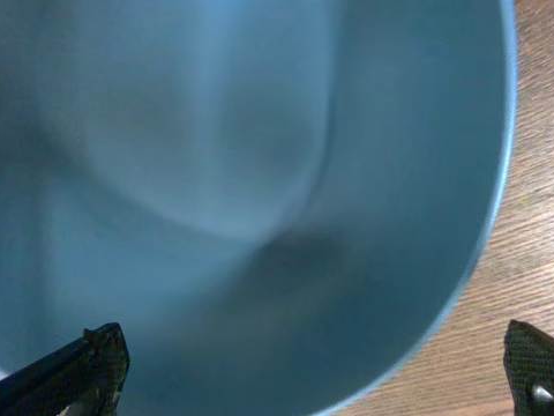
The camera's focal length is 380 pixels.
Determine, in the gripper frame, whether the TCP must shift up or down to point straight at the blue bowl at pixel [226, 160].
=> up
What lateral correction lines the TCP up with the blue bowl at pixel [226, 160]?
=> left 3 centimetres
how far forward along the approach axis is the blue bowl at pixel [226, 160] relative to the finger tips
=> 6 centimetres
